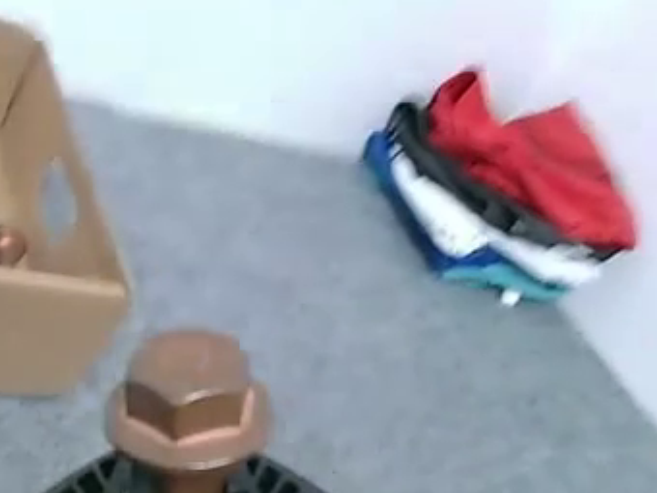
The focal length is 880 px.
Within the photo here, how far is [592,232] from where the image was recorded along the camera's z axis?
72.5 cm

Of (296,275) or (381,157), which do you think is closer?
(296,275)

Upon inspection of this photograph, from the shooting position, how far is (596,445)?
2.005 feet

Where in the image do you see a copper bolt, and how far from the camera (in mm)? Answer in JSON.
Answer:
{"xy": [186, 416], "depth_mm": 110}

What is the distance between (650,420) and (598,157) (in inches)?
8.83

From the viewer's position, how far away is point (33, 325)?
312 mm

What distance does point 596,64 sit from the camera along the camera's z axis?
0.78 metres

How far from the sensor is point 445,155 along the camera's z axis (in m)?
0.73

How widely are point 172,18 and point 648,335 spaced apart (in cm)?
43.9

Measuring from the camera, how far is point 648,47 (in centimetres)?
75.1

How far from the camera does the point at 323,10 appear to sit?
0.65 metres

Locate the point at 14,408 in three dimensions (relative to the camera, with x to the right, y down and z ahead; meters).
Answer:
(-0.122, 0.063, 0.328)

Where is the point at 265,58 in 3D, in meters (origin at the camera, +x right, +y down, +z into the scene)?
(-0.047, -0.138, 0.660)

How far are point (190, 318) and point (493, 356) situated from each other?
241 millimetres

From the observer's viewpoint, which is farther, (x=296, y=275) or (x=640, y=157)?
(x=640, y=157)

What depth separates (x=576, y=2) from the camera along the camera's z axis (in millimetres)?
768

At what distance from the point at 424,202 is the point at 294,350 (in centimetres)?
25.8
